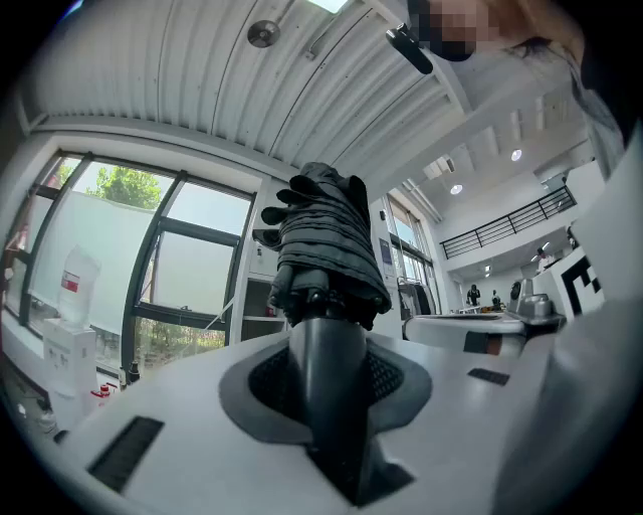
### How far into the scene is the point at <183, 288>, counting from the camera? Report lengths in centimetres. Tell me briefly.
From where the picture was taken, the point at <183, 288> is about 113.7 centimetres away.

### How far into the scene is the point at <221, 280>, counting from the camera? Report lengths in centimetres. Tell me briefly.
From where the picture was taken, the point at <221, 280> is about 134.7 centimetres away.

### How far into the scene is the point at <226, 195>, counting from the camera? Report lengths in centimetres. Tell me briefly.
From where the picture was taken, the point at <226, 195> is about 159.8 centimetres away.

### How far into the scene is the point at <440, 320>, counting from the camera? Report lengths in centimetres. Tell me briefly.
From where the picture was taken, the point at <440, 320> is about 10.3 centimetres away.

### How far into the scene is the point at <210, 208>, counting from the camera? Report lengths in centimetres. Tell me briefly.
From where the picture was taken, the point at <210, 208> is about 144.1 centimetres away.

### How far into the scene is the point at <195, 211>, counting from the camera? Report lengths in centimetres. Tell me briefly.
From where the picture was taken, the point at <195, 211> is about 133.3 centimetres away.

